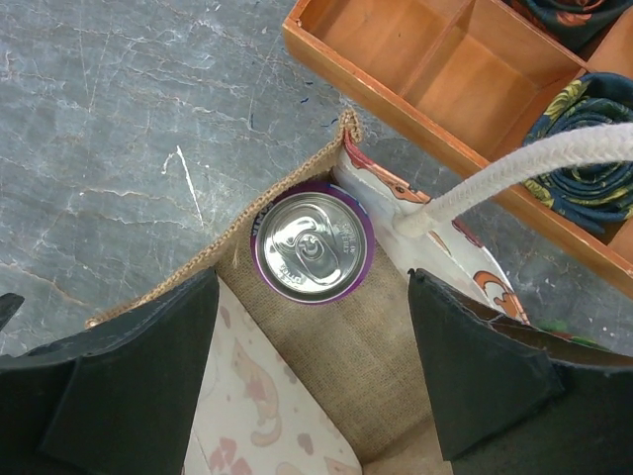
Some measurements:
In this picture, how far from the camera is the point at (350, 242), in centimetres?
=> Around 18.7 cm.
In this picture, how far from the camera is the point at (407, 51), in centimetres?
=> Around 28.4 cm.
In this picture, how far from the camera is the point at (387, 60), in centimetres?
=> Around 28.4 cm.
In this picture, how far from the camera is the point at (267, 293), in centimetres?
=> Around 30.2 cm.
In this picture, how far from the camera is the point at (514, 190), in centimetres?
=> Around 24.5 cm.
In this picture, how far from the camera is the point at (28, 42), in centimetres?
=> Around 29.4 cm.
